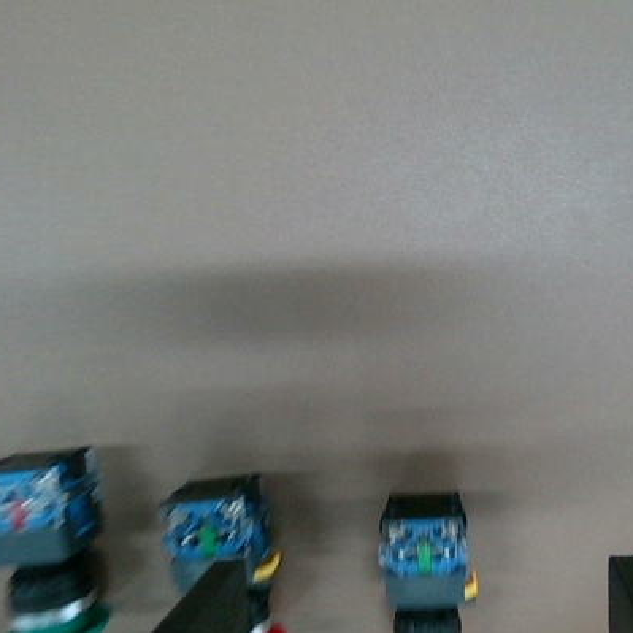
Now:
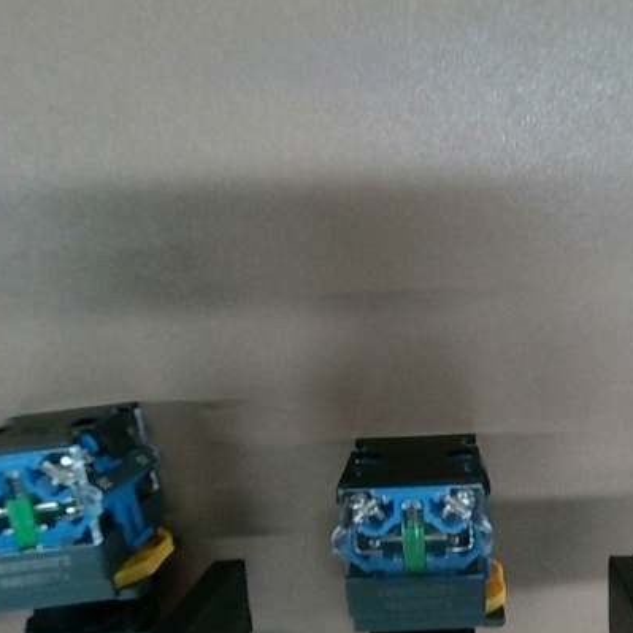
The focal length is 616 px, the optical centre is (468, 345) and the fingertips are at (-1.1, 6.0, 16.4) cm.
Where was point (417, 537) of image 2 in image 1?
[426, 551]
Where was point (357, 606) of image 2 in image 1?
[390, 594]
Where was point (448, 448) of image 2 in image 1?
[443, 499]
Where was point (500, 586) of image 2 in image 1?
[473, 582]
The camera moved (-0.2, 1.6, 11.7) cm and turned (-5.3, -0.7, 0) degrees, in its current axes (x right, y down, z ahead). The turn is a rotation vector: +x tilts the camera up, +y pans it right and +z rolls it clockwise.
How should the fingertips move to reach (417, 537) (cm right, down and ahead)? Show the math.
In image 1: (426, 551)
Lens distortion: small
With the camera's turn undone = (426, 551) rotated by (5.3, 0.7, 0) degrees = (435, 489)
Disparity in y = 489 - 537 = -48 px
Pixels from centre = 489 - 345 = 144 px
Depth = (focal length × move down - pixels from centre × move ahead) / disparity = (616 × 1.6 - 144 × 11.7) / (-48) = (985.6 - 1684.8) / (-48) = -699.2 / (-48) = 14.6 cm
Right of the camera = (x - centre x) × depth / focal length = (417 - 468) × 14.6 / 616 = -1.2 cm
Down from the camera = (y - centre y) × depth / focal length = (537 - 345) × 14.6 / 616 = 4.6 cm
Offset = (right, down, depth) - fingertips = (-1.2, 4.6, 14.6) - (-1.1, 6.0, 16.4) = (-0.1, -1.4, -1.8) cm
Between the fingers? maybe
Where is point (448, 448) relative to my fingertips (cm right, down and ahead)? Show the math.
In image 1: (443, 499)
Lens distortion: small
With the camera's turn undone = (443, 499) rotated by (5.3, 0.7, 0) degrees = (451, 440)
Disparity in y = 440 - 448 = -8 px, too small to triangulate
Depth by eye ≈ 15.7 cm
Right of the camera = (x - centre x) × depth / focal length = (448 - 468) × 15.7 / 616 = -0.5 cm
Down from the camera = (y - centre y) × depth / focal length = (448 - 345) × 15.7 / 616 = 2.6 cm
Offset = (right, down, depth) - fingertips = (-0.5, 2.6, 15.7) - (-1.1, 6.0, 16.4) = (0.6, -3.4, -0.7) cm
Between the fingers? no
